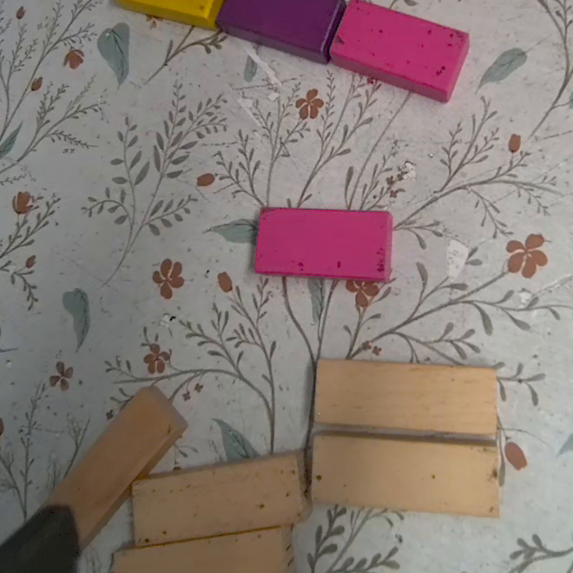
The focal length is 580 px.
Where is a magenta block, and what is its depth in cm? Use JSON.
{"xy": [328, 244], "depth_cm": 25.7}
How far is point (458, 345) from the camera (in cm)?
25.3
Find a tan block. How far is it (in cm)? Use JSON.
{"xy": [224, 569], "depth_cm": 23.9}
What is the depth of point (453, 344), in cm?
25.4
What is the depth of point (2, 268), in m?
0.299
